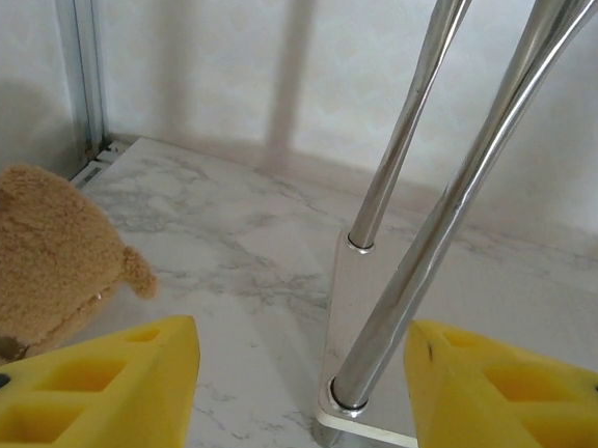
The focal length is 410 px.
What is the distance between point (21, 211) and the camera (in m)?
0.282

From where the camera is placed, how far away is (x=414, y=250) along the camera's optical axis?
0.186m

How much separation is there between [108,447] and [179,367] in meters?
0.027

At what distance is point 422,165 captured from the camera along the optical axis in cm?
53.4

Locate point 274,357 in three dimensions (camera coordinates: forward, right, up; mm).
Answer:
(365, -22, -118)

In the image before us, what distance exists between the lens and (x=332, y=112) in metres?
0.510

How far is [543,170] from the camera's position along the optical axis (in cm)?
50.9

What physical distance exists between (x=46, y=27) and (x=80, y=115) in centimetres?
12.2

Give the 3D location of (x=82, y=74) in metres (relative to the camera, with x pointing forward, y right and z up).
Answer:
(0.511, -0.277, 0.192)

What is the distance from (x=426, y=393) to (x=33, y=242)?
0.282 meters

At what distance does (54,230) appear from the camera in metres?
0.284

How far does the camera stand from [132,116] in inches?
22.31

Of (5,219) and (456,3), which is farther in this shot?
(5,219)

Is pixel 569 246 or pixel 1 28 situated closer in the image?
pixel 1 28

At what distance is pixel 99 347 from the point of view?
74 millimetres

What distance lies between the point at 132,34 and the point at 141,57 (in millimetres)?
28

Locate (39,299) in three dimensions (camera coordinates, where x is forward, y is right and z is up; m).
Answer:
(0.269, -0.172, -0.050)

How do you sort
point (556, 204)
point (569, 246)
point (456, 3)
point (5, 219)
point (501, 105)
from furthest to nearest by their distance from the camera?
point (569, 246) > point (556, 204) > point (5, 219) > point (456, 3) > point (501, 105)

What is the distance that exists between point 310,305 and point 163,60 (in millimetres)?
354

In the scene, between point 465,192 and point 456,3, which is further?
point 456,3

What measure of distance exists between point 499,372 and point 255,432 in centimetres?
28.6

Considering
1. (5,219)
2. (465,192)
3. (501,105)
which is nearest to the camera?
(501,105)

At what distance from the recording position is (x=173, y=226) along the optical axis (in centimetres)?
46.0
